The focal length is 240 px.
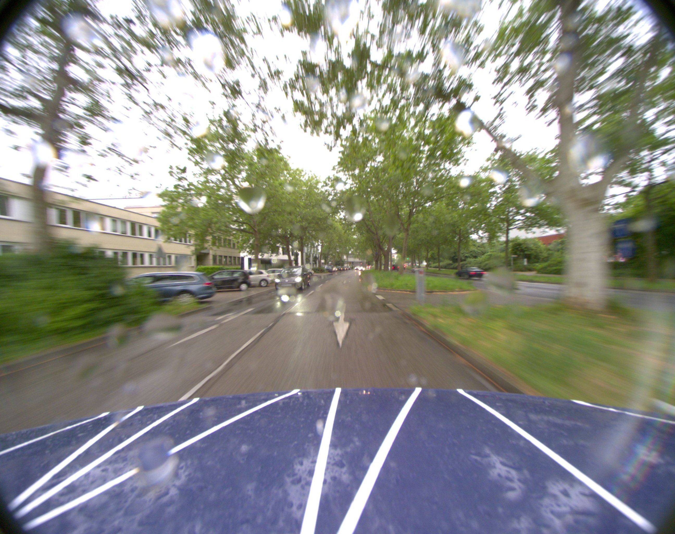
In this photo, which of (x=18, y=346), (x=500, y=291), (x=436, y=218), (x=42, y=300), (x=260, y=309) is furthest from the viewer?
(x=436, y=218)

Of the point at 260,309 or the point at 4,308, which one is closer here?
the point at 4,308

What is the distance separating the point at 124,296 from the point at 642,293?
2413cm

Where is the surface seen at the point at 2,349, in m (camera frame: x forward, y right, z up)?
(4.24, -6.02, -1.43)

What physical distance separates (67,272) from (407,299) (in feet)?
38.0

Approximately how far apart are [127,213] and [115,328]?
21.6 m

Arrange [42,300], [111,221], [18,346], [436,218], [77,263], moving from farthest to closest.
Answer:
[436,218]
[111,221]
[77,263]
[42,300]
[18,346]

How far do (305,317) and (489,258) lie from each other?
4822 cm

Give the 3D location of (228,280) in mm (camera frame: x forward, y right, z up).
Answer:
(15470, -7216, -726)

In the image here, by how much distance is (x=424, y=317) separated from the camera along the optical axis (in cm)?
647

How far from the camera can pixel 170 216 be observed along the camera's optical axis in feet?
53.9

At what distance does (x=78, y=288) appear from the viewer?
5.69 meters

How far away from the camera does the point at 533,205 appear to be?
2161cm

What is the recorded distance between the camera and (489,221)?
101 feet

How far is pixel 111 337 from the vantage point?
5730 millimetres

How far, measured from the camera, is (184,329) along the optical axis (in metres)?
6.77

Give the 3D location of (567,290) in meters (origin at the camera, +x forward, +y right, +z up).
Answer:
(6.01, 5.80, -0.52)

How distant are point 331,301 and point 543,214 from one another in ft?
76.3

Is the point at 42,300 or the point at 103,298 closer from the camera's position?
the point at 42,300

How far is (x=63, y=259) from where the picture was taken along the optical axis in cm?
590

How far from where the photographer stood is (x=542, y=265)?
3025 cm

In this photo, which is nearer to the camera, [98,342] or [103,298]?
[98,342]

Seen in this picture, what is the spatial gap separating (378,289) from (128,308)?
12.1 metres
